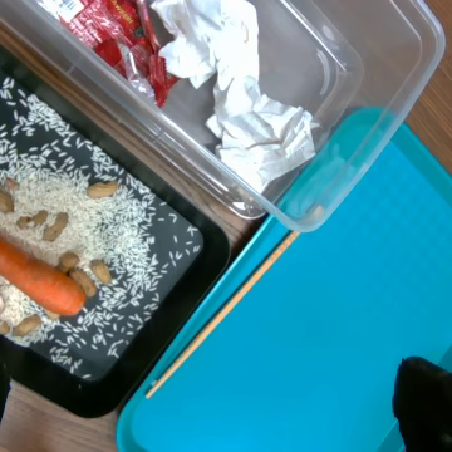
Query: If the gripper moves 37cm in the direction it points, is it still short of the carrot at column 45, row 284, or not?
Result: No.
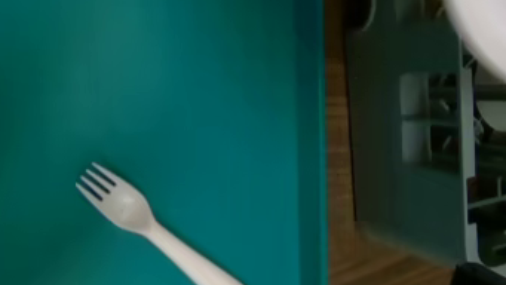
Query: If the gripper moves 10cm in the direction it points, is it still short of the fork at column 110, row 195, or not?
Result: Yes.
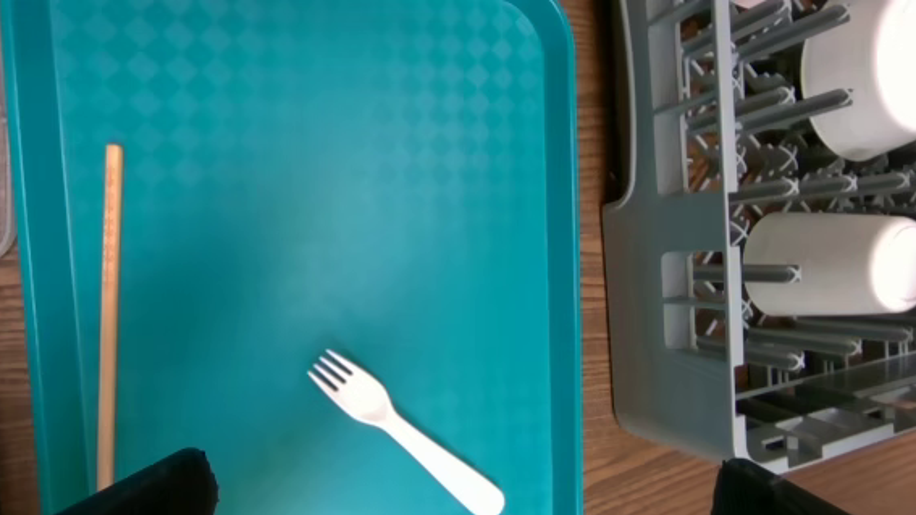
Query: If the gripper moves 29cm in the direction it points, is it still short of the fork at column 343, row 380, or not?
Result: No.
